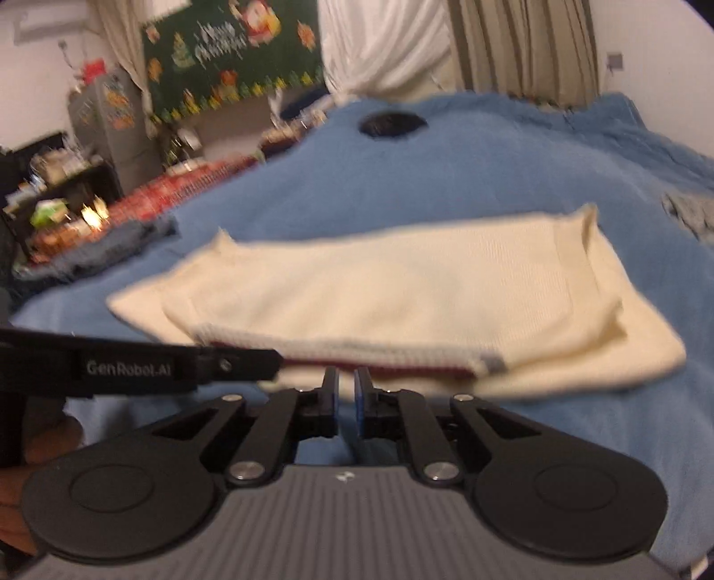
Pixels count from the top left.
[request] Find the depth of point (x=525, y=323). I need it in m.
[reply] 0.156 m
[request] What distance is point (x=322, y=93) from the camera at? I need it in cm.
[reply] 175.4 cm
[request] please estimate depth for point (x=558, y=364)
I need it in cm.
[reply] 13.1 cm
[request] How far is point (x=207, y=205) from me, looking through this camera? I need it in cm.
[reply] 51.6 cm
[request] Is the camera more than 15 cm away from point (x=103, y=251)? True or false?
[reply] true
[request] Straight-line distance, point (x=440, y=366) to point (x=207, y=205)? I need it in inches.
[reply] 19.8 in
